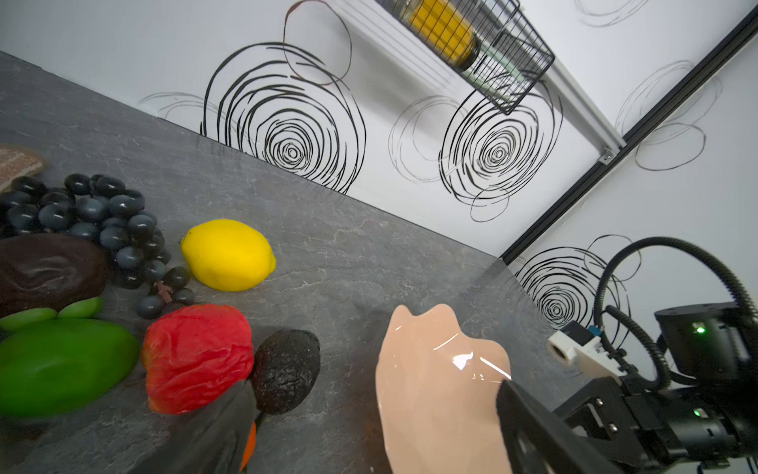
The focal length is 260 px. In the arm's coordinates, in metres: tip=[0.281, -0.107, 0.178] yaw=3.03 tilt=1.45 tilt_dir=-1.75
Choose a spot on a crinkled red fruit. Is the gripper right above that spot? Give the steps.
Crinkled red fruit: pixel (198, 341)
Spot straight below the gripper: below the image
Offset right in the image: about -0.072 m
Offset up in the image: about 0.064 m
Image right, in the arm's axes = (cos(yaw), sin(yaw)) = (cos(3.03), sin(3.03)) = (-0.994, 0.111)
Image up, in the arm's axes = (-sin(yaw), cos(yaw)) = (-0.111, -0.994)
Move = offset right * image right + offset up * image up = -0.072 * (-0.994, 0.111) + 0.064 * (-0.111, -0.994) = (0.064, -0.072) m
New position = tip + move = (0.281, -0.107) + (0.064, -0.072) = (0.345, -0.179) m
Length of the move = sqrt(0.064^2 + (-0.072)^2) = 0.096 m
Lined up (within 0.02 m)? 0.096 >= 0.02, so no
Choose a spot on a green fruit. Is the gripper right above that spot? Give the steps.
Green fruit: pixel (64, 359)
Spot straight below the gripper: below the image
Offset right in the image: about -0.132 m
Offset up in the image: about 0.044 m
Image right, in the arm's axes = (cos(yaw), sin(yaw)) = (cos(3.03), sin(3.03)) = (-0.994, 0.111)
Image up, in the arm's axes = (-sin(yaw), cos(yaw)) = (-0.111, -0.994)
Move = offset right * image right + offset up * image up = -0.132 * (-0.994, 0.111) + 0.044 * (-0.111, -0.994) = (0.126, -0.058) m
New position = tip + move = (0.281, -0.107) + (0.126, -0.058) = (0.407, -0.165) m
Length of the move = sqrt(0.126^2 + (-0.058)^2) = 0.139 m
Lined up (within 0.02 m)? 0.139 >= 0.02, so no
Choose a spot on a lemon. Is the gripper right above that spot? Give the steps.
Lemon: pixel (227, 252)
Spot straight below the gripper: below the image
Offset right in the image: about -0.091 m
Offset up in the image: about 0.160 m
Image right, in the arm's axes = (cos(yaw), sin(yaw)) = (cos(3.03), sin(3.03)) = (-0.994, 0.111)
Image up, in the arm's axes = (-sin(yaw), cos(yaw)) = (-0.111, -0.994)
Move = offset right * image right + offset up * image up = -0.091 * (-0.994, 0.111) + 0.160 * (-0.111, -0.994) = (0.073, -0.169) m
New position = tip + move = (0.281, -0.107) + (0.073, -0.169) = (0.354, -0.276) m
Length of the move = sqrt(0.073^2 + (-0.169)^2) = 0.184 m
Lined up (within 0.02 m)? 0.184 >= 0.02, so no
